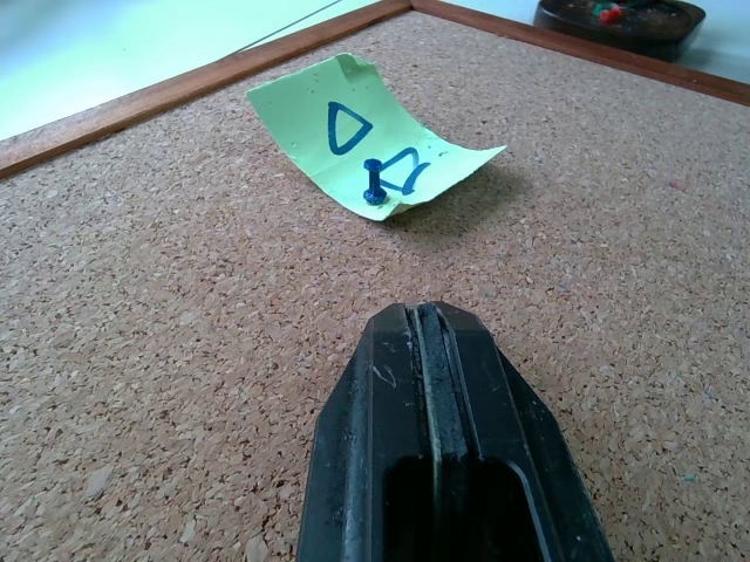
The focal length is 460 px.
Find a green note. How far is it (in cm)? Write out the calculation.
Pixel: (363, 145)
Endpoints: (272, 80), (445, 190)
Span in the image = sqrt((445 - 272)^2 + (190 - 80)^2) = 205 px
Real span ≈ 6.9 cm
Distance from the camera = focal length * real span / span in the image = 460 * 6.9 / 205 = 15.5 cm
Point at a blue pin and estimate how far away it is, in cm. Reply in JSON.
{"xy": [373, 185], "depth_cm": 14.2}
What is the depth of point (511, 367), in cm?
7.9
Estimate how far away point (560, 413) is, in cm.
9.8
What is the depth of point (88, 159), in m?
0.156
